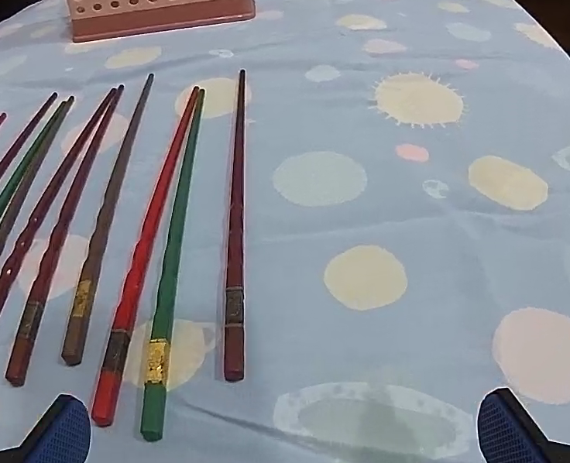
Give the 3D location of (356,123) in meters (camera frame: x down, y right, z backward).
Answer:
(-0.067, 0.044, -0.290)

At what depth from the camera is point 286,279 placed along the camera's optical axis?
0.678ft

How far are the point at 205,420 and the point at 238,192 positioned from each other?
0.397 ft

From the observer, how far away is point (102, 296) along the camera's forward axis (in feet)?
0.665

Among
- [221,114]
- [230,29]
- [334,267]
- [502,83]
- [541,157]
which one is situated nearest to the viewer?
[334,267]

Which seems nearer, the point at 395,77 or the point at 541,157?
the point at 541,157

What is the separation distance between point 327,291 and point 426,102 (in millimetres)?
172

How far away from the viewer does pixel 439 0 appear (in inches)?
18.73

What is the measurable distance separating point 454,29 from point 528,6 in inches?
20.08

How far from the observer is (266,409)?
16.4 centimetres

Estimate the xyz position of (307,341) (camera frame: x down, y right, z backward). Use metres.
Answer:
(0.043, 0.009, -0.184)

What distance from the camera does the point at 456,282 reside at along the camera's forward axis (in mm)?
201

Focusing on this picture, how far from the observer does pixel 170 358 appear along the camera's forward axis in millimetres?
180

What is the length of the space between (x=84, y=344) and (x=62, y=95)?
9.45 inches

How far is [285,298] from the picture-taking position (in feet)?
0.653

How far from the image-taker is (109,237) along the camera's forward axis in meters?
0.228

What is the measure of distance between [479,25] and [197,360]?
16.50 inches

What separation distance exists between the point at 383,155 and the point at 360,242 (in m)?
0.070

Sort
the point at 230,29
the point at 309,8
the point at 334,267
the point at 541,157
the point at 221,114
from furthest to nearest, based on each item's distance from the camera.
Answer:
the point at 309,8, the point at 230,29, the point at 221,114, the point at 541,157, the point at 334,267

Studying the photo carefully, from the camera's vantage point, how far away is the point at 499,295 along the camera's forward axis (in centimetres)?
19.5

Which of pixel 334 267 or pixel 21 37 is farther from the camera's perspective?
pixel 21 37

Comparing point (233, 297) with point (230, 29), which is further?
point (230, 29)

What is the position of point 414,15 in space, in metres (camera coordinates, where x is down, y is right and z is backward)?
(-0.217, 0.128, -0.433)
